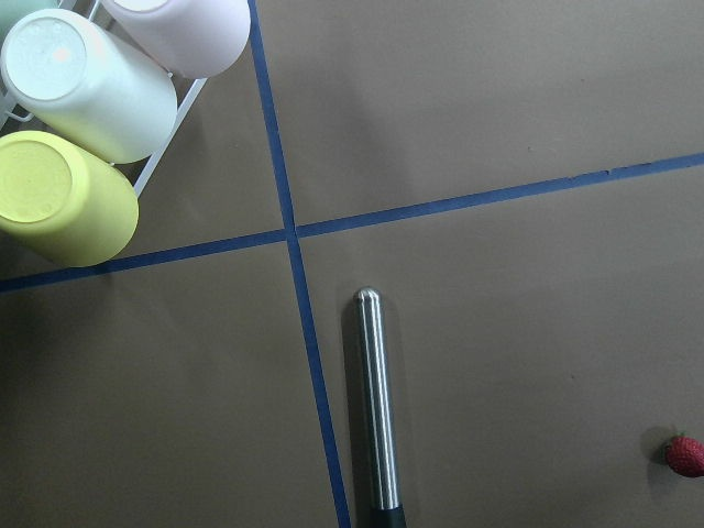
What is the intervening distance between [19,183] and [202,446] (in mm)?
251

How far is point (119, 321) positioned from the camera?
42.0 cm

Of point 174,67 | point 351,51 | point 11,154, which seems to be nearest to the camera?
point 11,154

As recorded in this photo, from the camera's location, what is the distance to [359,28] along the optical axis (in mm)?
419

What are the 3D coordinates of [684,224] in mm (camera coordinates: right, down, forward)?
(273, -35, 419)

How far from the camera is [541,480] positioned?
42.0 centimetres

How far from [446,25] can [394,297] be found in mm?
227

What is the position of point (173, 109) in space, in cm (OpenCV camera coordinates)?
(-11.7, -10.3, 33.5)

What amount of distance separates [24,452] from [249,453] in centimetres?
18.5

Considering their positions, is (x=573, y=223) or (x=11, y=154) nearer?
(x=11, y=154)

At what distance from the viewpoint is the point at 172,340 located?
1.377 feet

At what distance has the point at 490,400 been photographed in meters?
0.420

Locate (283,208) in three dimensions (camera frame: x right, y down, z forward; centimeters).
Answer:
(-5.7, -4.8, 41.9)

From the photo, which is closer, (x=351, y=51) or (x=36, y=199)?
(x=36, y=199)

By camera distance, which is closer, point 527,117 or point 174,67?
point 174,67

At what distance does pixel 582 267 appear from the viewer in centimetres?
42.0

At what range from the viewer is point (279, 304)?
420 mm

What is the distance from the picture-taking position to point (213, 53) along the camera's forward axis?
326mm

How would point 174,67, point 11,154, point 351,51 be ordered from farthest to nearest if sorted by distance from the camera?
point 351,51, point 174,67, point 11,154

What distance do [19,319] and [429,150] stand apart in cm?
36.5

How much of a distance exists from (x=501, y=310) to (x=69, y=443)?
371mm

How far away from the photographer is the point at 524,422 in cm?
42.0

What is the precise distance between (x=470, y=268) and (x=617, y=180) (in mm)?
141
